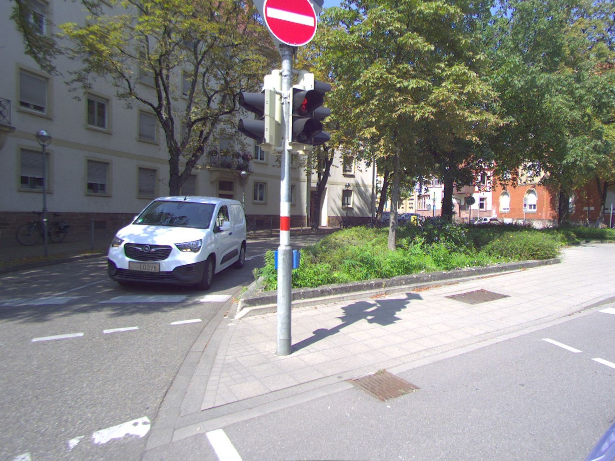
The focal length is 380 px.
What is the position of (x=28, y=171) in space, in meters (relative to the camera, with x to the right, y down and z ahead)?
(-11.31, -2.29, 16.04)

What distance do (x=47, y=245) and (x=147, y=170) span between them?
378 inches

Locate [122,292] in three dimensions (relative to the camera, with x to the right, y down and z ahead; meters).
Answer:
(-3.28, 1.05, 6.96)

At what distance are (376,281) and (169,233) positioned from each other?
154 inches

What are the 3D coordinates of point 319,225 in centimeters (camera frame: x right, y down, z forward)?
(109, -45, 3377)

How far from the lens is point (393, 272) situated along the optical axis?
8017mm

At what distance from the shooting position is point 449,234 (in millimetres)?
11196

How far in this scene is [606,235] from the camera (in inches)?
801

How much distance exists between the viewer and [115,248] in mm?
7001

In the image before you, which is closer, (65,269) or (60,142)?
(65,269)

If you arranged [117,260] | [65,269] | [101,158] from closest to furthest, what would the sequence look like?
[117,260] < [65,269] < [101,158]

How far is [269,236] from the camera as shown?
72.7ft

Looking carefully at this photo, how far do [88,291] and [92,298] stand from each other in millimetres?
617

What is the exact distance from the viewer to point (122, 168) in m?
20.2

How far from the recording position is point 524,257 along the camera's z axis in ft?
34.7

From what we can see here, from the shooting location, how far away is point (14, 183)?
604 inches

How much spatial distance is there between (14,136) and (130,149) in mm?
5759

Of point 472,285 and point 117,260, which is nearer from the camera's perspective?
point 117,260

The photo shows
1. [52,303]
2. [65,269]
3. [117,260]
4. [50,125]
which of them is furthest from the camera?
[50,125]

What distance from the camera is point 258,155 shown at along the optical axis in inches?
1152

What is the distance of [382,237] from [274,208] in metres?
17.4

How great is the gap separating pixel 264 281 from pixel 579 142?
1508cm
